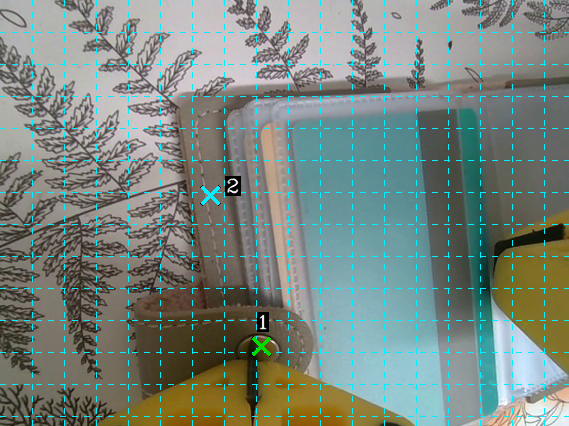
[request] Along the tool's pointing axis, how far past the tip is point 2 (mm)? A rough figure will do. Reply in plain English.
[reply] Point 2 lies ahead of the gripper tips, along the gripper axis, by 20 mm.
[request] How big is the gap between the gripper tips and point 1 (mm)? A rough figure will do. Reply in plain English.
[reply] Measured at the fingertips, my distance to point 1 is 12 mm.
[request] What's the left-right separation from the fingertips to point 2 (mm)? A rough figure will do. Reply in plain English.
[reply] I need to move sideways to line up with point 2, and the move is 10 mm to the left.
